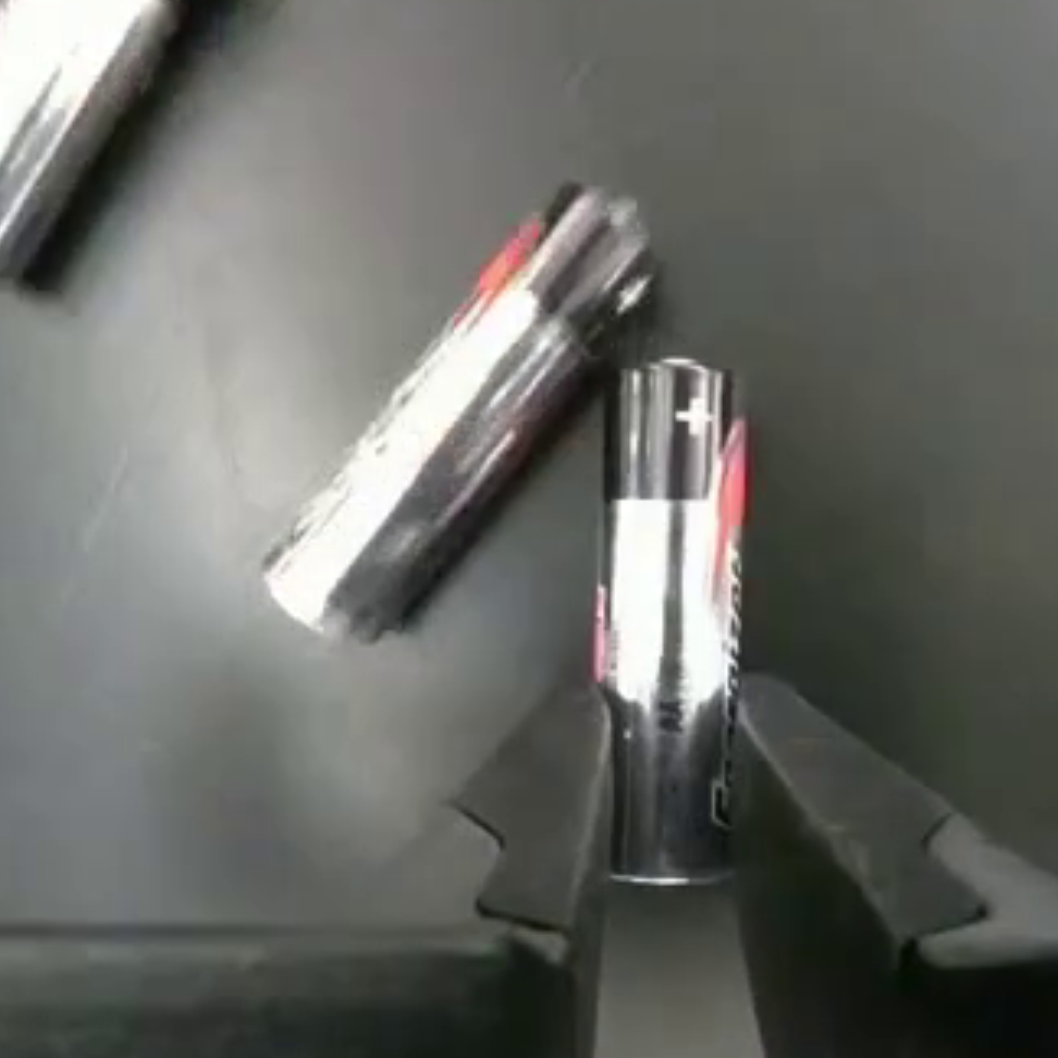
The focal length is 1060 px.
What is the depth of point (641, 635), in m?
0.100
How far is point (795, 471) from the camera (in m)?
0.126
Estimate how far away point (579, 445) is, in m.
0.126
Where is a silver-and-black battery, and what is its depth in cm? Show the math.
Pixel: (677, 426)
Opposite edges: (656, 884), (679, 362)
Apparent size = √((679 − 656)² + (884 − 362)²) = 523 px
Real size ≈ 5.0 cm
Depth = focal length × real size / apparent size = 1060 × 5.0 / 523 = 10.1 cm
